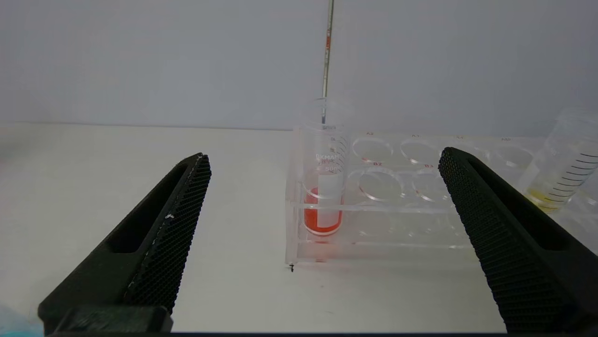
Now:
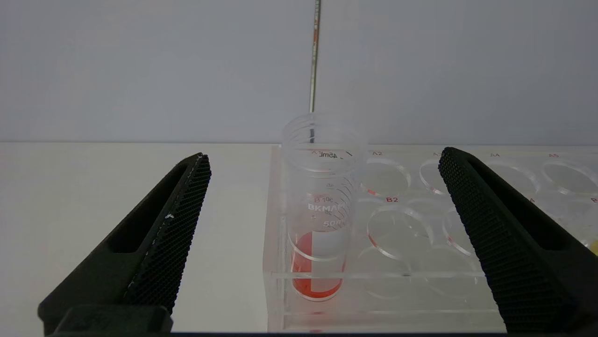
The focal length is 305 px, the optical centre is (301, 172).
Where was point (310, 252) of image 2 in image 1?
[317, 191]
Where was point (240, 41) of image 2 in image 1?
[268, 47]
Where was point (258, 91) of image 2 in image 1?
[280, 86]
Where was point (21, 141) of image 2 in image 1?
[91, 124]
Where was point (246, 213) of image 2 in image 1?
[269, 182]
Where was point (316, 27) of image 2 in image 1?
[329, 36]
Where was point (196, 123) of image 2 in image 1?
[230, 112]
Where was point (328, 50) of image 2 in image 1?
[338, 54]
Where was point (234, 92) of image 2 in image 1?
[262, 87]
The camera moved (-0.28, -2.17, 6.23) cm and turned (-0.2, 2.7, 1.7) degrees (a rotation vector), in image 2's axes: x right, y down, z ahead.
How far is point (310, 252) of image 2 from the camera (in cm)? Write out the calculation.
Same point in image 1: (317, 191)
Lens distortion: small
Without the rotation = (317, 191) rotated by (0.2, -2.7, -1.7) degrees = (303, 190)
Shift in y = 190 - 252 = -62 px
Pixels from centre = 190 - 172 = 18 px
Depth = (focal length · move down - pixels from centre · move ahead) / shift = (305 · (-2.17) - 18 · 6.23) / (-62) = (-661.85 - 112.14) / (-62) = -773.99 / (-62) = 12.5 cm
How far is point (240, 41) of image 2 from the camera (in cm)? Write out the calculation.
Same point in image 1: (268, 47)
Lens distortion: small
Without the rotation = (268, 47) rotated by (0.2, -2.7, -1.7) degrees = (250, 46)
Shift in x = 250 - 240 = 10 px
Pixels from centre = 250 - 301 = -51 px
Depth = (focal length · move right - pixels from centre · move ahead) / shift = (305 · (-0.28) - (-51) · 6.23) / 10 = (-85.4 - (-317.73)) / 10 = 232.33 / 10 = 23.2 cm
